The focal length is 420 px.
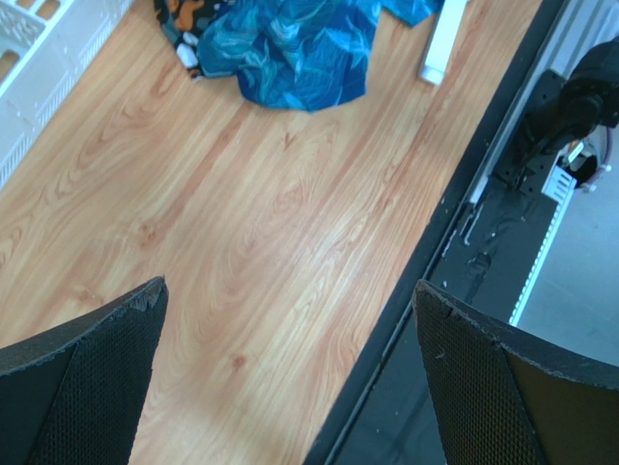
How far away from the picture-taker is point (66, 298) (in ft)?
1.360

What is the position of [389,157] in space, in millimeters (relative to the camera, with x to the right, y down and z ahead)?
(100, -95, 537)

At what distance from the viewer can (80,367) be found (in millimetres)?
86

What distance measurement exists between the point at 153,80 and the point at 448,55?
14.96 inches

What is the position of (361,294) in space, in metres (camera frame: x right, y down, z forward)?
(0.060, 0.072, 0.495)

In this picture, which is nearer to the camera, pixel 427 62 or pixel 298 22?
pixel 298 22

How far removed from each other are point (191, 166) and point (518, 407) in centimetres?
44.1

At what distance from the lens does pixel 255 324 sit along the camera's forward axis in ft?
1.501

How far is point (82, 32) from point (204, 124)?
0.152 metres

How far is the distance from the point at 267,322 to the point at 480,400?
14.93 inches

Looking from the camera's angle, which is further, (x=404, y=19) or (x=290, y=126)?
(x=404, y=19)

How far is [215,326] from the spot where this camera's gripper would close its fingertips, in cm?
32.3

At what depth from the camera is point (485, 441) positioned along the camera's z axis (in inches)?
3.74

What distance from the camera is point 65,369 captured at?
80 mm

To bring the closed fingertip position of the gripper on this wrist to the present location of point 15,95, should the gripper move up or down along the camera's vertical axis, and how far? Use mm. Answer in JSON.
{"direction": "up", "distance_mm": 146}

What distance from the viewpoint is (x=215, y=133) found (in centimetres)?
48.6

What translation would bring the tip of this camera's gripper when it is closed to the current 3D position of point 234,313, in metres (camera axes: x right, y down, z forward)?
(-0.075, 0.068, 0.305)

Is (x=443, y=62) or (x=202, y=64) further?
(x=443, y=62)

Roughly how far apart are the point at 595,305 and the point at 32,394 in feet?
2.171

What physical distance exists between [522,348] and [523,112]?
0.594 meters

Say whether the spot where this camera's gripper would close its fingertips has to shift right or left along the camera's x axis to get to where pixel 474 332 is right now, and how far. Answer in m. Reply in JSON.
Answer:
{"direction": "right", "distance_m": 0.046}

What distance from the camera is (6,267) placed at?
40.6 centimetres

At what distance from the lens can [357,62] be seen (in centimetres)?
52.2

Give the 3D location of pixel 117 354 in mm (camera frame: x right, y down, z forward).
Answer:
(-50, 32, 105)

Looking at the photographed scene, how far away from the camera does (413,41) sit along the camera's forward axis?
0.580m

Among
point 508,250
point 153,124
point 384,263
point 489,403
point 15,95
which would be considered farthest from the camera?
point 508,250

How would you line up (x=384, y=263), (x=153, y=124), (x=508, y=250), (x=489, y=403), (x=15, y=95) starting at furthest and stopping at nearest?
1. (x=508, y=250)
2. (x=384, y=263)
3. (x=153, y=124)
4. (x=15, y=95)
5. (x=489, y=403)
